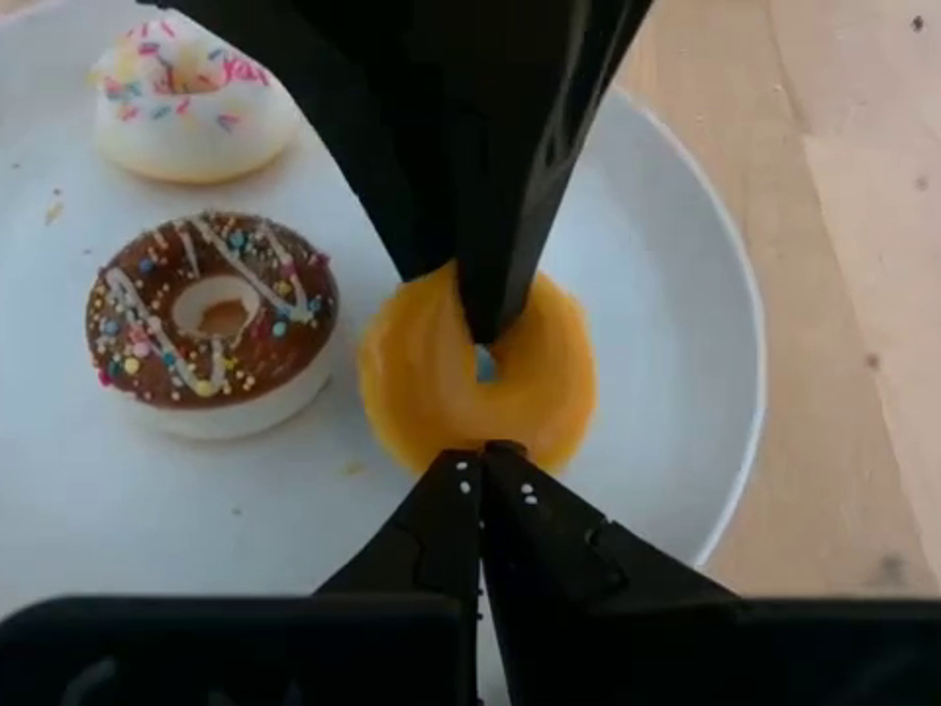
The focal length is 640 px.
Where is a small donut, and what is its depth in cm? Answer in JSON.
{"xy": [467, 373], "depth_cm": 11.1}
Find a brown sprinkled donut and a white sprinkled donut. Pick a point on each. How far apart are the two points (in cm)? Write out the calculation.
Brown sprinkled donut: at (212, 324), depth ≈ 12.0 cm
White sprinkled donut: at (187, 99), depth ≈ 14.4 cm
Offset across the image ≈ 5.4 cm
Depth offset = 14.4 − 12.0 = 2.4 cm
Total distance = √(offset across the image² + depth offset²) = √(5.4² + 2.4²) = 5.9 cm
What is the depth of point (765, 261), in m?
0.171
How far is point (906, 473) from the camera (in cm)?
13.9
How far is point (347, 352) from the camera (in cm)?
13.6
